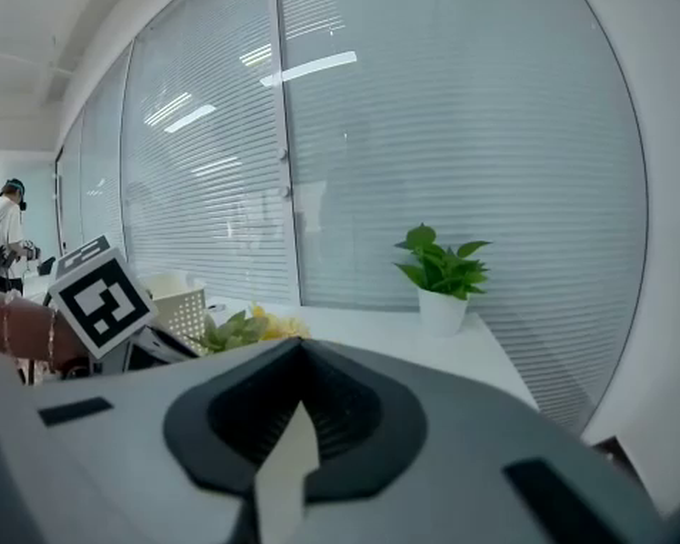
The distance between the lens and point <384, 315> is 55.0 centimeters.
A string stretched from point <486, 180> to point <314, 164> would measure 43.1 centimeters.
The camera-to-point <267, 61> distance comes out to 44.6 centimeters.
